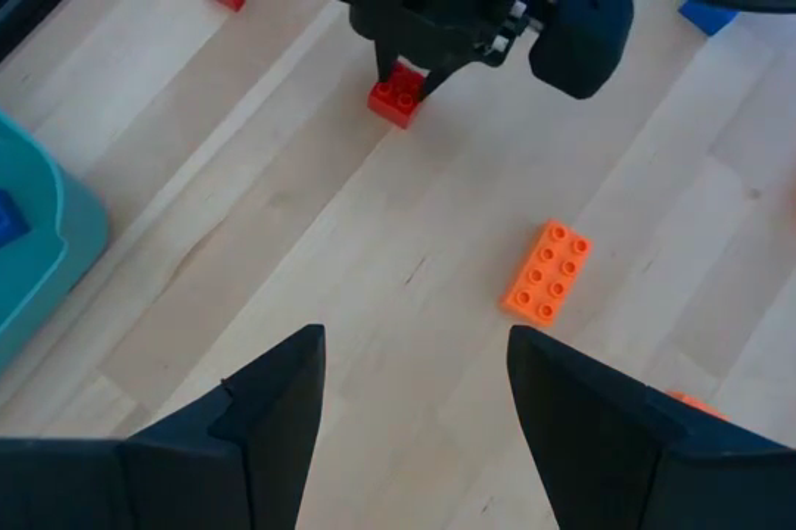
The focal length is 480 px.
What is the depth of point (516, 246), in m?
0.326
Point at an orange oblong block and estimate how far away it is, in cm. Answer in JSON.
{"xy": [549, 271], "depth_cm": 30.5}
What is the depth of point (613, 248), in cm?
32.9
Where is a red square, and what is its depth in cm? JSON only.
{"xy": [395, 94], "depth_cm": 32.1}
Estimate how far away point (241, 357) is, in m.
0.307
